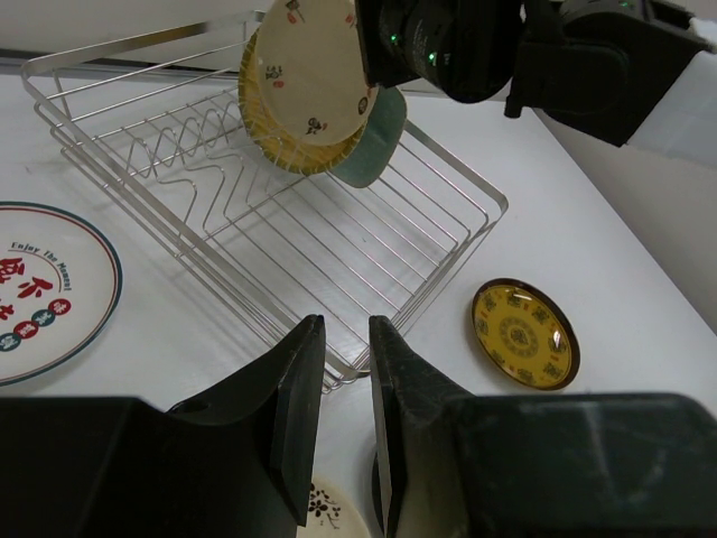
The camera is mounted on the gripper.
The z-distance from the camera to the spot at pixel (x=352, y=427) is 40.4 centimeters.
The camera is separated from the spot at pixel (x=43, y=207) by 40.8 centimeters.
From the lens, the spot at pixel (x=234, y=229) is about 48.4 centimeters away.
Of the spot at pixel (x=560, y=389) and the spot at pixel (x=417, y=86), nearest the camera position is the spot at pixel (x=560, y=389).
The spot at pixel (x=485, y=325) is at a depth of 52.2 centimeters.
